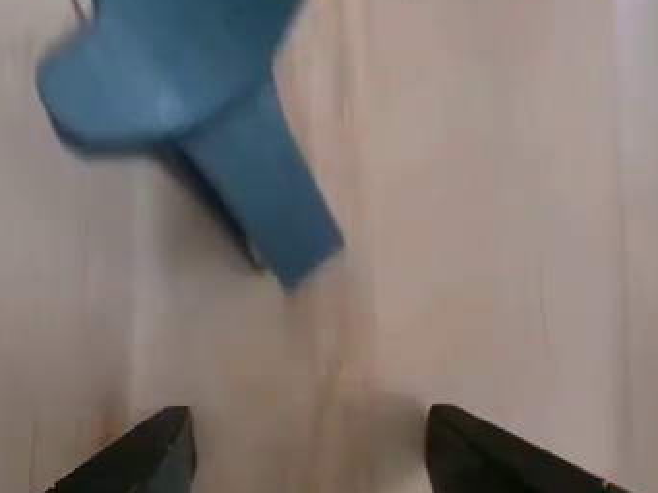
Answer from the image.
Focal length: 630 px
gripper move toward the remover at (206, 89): Left by 0.8 inches, up by 2.2 inches, forward by 0.4 inches
